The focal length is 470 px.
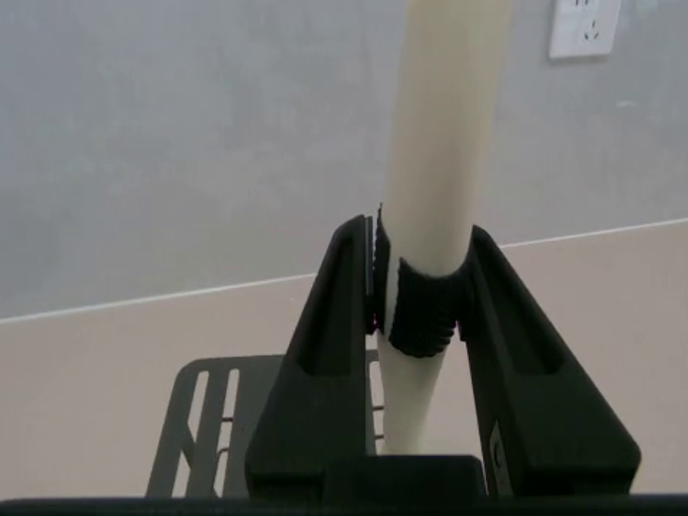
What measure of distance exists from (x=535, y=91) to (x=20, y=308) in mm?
713

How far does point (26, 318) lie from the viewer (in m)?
0.632

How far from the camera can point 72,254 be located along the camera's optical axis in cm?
60.4

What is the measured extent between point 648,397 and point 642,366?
0.047 meters

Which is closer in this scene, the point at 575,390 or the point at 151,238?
the point at 575,390

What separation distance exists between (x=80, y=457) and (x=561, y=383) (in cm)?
49.9

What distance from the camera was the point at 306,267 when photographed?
664 mm

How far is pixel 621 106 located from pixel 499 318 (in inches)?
26.71

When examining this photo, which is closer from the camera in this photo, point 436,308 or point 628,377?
point 436,308

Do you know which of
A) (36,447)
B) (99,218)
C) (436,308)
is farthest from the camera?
(99,218)

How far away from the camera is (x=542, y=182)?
662 millimetres

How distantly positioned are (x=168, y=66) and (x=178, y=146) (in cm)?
8.7

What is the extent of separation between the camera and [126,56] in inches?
20.13

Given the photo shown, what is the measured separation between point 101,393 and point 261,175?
0.985 feet

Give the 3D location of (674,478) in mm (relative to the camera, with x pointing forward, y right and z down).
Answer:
(389, 291, 194)

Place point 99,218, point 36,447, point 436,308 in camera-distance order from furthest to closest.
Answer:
1. point 99,218
2. point 36,447
3. point 436,308

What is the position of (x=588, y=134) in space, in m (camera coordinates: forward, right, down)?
(0.636, 0.341, -0.173)

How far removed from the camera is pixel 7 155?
542 millimetres

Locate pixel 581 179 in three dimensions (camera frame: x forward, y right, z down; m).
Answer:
(0.670, 0.348, -0.114)

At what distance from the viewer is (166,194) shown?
1.924 ft

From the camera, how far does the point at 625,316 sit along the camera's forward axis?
0.566 m

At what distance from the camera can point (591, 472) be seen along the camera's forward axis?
0.195 ft

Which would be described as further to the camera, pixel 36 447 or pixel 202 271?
pixel 202 271
